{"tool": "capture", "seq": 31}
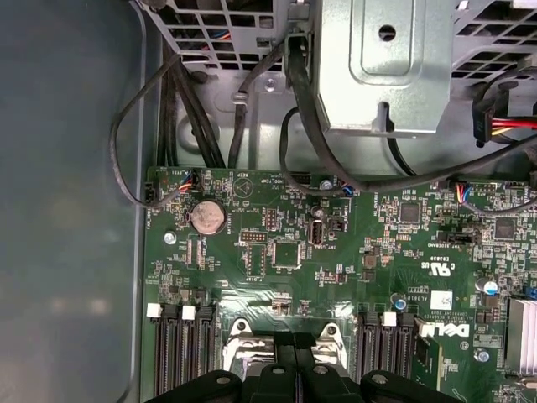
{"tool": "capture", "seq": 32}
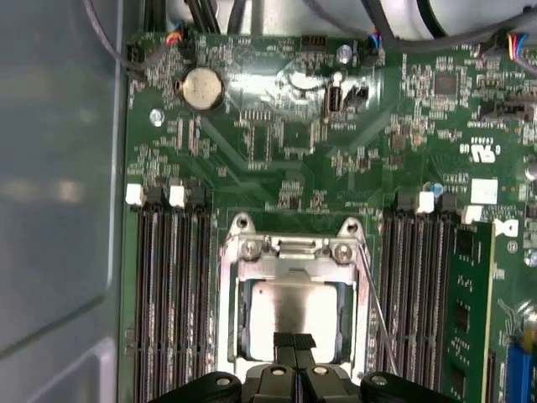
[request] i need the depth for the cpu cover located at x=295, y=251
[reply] 16.4 cm
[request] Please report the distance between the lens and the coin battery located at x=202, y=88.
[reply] 16.4 cm
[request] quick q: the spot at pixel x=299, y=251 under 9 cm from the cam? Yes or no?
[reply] No
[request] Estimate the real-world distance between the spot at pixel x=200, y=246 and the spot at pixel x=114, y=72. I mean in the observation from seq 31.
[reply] 10.6 cm
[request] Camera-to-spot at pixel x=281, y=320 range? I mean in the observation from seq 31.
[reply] 20.5 cm
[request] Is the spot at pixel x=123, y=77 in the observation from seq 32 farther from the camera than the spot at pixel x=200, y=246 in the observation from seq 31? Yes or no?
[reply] No
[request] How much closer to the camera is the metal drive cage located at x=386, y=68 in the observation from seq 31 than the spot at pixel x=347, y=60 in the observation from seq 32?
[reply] 4.8 cm
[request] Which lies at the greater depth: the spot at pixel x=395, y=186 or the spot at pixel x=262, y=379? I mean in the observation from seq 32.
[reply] The spot at pixel x=395, y=186
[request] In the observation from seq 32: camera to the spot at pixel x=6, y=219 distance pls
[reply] 10.2 cm
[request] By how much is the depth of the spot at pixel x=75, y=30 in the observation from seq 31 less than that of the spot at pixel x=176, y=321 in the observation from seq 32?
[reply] 3.6 cm
